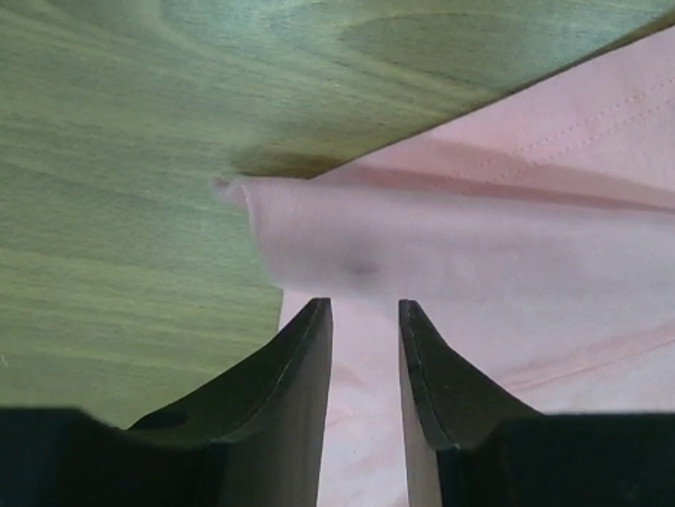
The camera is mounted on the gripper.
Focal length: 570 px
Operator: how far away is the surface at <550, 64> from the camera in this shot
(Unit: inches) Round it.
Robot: 7 inches
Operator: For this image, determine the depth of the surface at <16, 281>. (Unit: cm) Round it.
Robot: 22 centimeters
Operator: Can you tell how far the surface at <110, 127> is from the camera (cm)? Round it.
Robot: 20 centimeters
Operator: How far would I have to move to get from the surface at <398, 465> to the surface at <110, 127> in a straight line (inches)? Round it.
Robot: 7 inches
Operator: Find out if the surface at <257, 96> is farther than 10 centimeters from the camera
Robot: yes
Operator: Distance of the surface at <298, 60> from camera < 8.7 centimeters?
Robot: no
